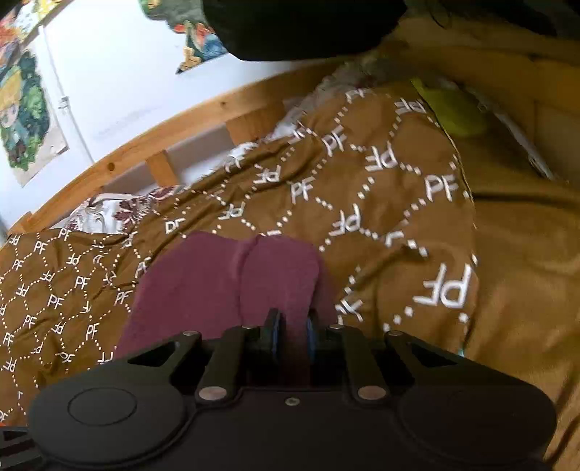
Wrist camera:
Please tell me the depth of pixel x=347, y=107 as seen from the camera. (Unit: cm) 28.6 centimetres
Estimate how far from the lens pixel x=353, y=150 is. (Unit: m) 0.280 metres
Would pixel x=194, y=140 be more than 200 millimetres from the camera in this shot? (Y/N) Y
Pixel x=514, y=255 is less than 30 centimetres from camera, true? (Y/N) Y
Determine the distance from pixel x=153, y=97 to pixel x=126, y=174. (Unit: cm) 18.5 centimetres
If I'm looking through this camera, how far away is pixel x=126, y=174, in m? 0.517 metres
